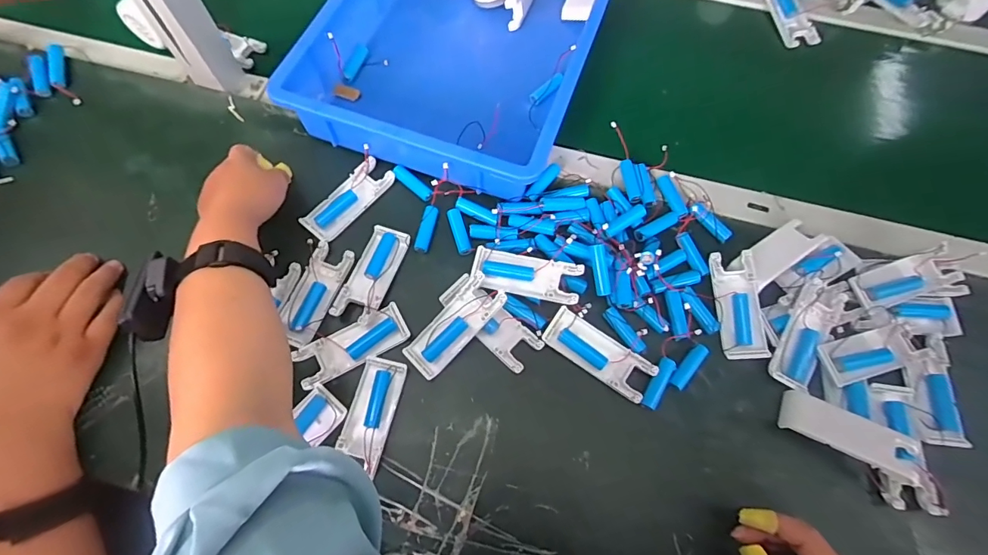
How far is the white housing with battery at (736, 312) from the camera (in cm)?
44.4
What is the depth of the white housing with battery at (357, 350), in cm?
42.4
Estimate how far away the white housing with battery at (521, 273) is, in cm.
44.4
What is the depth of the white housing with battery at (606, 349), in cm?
42.6
